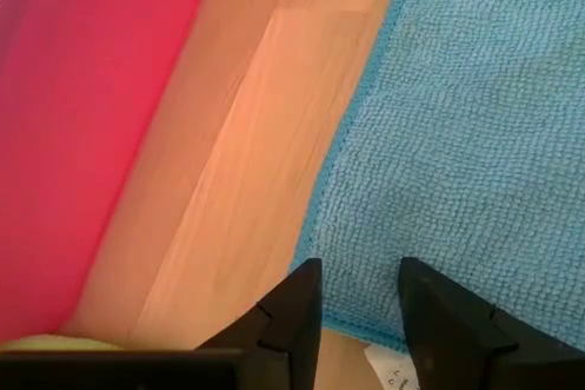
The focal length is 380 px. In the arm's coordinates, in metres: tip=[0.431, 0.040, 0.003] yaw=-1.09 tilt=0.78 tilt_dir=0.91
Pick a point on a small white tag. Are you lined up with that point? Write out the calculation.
Small white tag: pixel (393, 365)
Spot straight below the gripper: (362, 283)
Offset right in the picture ≈ 0.007 m
Offset up in the picture ≈ -0.023 m
Picture right, in the arm's axes = (cos(yaw), sin(yaw)) = (cos(-1.09), sin(-1.09)) = (0.462, -0.887)
Picture up, in the arm's axes = (-sin(yaw), cos(yaw)) = (0.887, 0.462)
Move = offset right * picture right + offset up * picture up = 0.007 * (0.462, -0.887) + (-0.023) * (0.887, 0.462) = (-0.017, -0.017) m
New position = tip + move = (0.431, 0.040) + (-0.017, -0.017) = (0.414, 0.023) m
Distance to move = sqrt((-0.017)^2 + (-0.017)^2) = 0.024 m
Lined up (within 0.02 m)? 0.024 >= 0.02, so no
